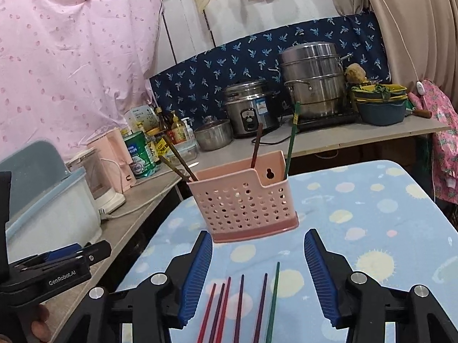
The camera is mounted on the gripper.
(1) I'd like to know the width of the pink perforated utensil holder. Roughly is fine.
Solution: ~18 centimetres
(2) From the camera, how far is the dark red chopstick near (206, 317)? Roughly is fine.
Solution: ~28 centimetres
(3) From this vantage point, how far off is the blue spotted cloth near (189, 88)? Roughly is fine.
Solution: ~123 centimetres
